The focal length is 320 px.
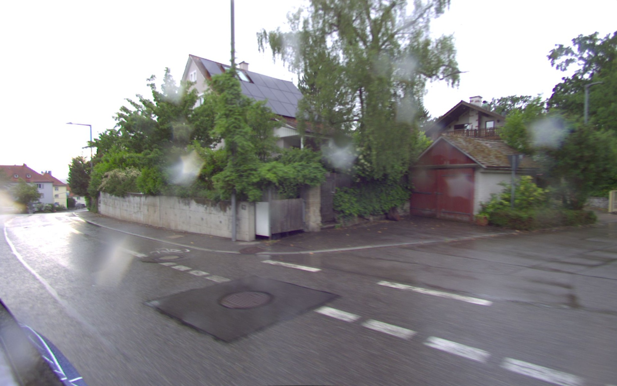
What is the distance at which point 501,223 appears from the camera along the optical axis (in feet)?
40.5

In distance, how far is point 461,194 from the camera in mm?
13536

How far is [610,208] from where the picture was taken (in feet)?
67.9

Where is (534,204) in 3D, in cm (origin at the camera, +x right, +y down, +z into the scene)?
(912, 49, 1264)

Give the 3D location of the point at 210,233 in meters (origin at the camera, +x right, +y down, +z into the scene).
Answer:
(-3.28, 1.43, 11.32)

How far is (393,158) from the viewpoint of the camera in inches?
437

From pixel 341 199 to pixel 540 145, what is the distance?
1170 cm

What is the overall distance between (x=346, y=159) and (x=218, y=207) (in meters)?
4.99

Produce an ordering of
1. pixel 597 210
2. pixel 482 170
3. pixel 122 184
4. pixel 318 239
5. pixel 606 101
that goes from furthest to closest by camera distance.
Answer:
pixel 606 101 → pixel 122 184 → pixel 597 210 → pixel 482 170 → pixel 318 239

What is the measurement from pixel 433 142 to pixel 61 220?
2218 centimetres

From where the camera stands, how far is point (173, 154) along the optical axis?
14.5 metres

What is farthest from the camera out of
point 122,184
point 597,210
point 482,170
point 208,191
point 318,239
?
point 122,184

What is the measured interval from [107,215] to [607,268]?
25069 millimetres

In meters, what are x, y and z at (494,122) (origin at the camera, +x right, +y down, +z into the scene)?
(22.74, -8.05, 38.29)

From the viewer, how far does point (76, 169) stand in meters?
29.9

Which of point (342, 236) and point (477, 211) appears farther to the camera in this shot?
point (477, 211)

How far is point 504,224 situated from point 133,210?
692 inches

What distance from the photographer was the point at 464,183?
13.5 meters

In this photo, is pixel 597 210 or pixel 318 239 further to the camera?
pixel 597 210

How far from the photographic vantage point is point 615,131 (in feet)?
42.0

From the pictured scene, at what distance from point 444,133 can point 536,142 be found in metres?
3.80

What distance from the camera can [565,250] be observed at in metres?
7.77

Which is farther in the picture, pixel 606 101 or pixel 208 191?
pixel 606 101
